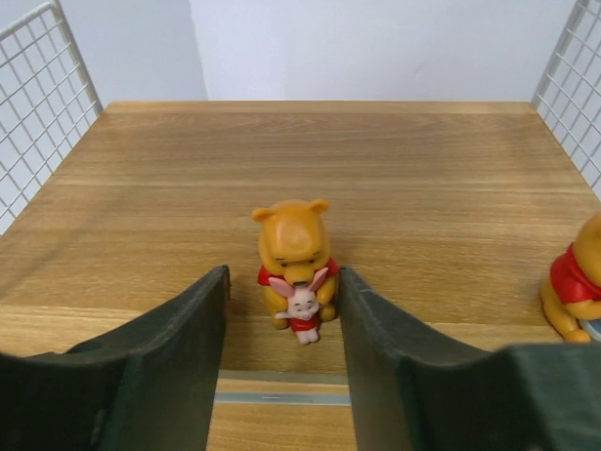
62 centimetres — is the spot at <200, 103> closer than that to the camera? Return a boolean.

True

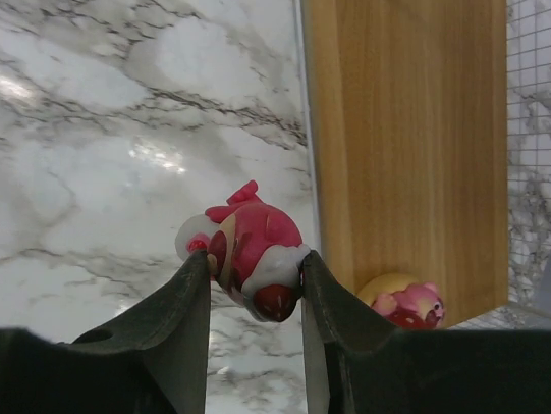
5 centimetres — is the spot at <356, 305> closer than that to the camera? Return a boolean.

False

